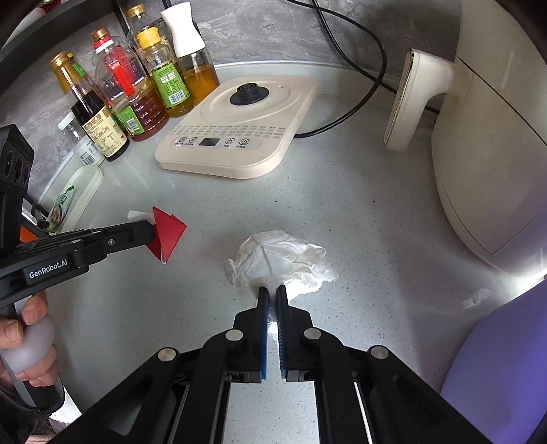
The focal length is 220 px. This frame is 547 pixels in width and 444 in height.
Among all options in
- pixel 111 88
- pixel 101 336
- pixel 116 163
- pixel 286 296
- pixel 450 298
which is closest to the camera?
pixel 286 296

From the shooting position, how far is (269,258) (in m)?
0.13

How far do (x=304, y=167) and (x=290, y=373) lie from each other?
0.20m

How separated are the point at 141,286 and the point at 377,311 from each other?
0.698ft

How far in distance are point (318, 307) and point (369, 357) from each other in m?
0.09

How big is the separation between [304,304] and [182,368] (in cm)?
10.9

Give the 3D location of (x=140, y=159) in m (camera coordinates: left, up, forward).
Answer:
(0.214, 0.105, 0.296)

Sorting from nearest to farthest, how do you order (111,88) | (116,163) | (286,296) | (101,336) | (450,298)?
(286,296), (450,298), (101,336), (111,88), (116,163)

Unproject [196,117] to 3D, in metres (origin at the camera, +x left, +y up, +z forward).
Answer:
(0.108, 0.151, 0.273)

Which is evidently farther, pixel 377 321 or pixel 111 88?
pixel 111 88

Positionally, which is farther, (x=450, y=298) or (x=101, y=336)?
(x=101, y=336)

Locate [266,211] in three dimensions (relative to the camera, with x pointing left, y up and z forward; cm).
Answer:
(0.6, 1.0, 20.2)

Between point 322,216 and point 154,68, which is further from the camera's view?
point 154,68

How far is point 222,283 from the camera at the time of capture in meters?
0.17

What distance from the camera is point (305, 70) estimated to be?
0.29 m

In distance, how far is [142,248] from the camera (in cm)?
20.3

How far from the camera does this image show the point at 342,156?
0.23 m

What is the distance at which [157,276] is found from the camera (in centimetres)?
18.4

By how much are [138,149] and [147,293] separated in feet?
0.88

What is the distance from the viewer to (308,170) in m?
0.22

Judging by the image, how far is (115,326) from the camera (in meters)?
0.16

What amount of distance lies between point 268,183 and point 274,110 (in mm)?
102

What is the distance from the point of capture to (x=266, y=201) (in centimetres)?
20.8
